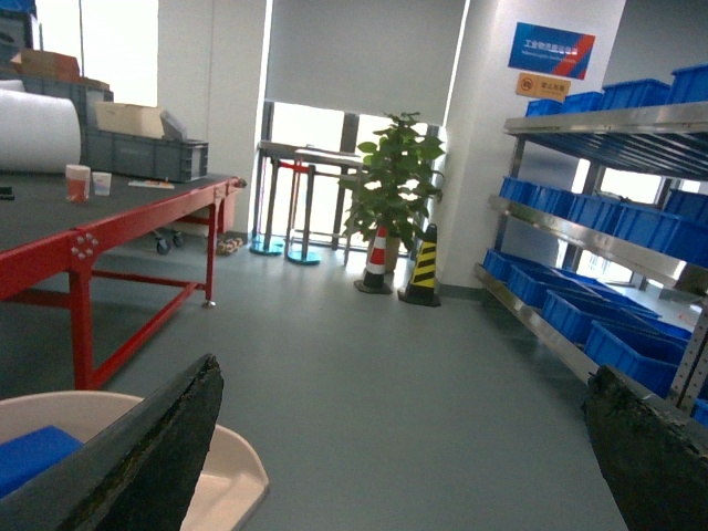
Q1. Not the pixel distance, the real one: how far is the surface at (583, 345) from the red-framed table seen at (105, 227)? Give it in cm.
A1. 220.2 cm

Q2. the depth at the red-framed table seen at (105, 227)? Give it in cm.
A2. 148.1 cm

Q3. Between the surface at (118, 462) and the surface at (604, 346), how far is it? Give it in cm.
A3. 232.8 cm

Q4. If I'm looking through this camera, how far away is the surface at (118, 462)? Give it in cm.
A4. 6.7 cm

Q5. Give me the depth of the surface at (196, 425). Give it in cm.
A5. 8.5 cm

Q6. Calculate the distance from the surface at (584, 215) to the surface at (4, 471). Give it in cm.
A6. 256.1 cm

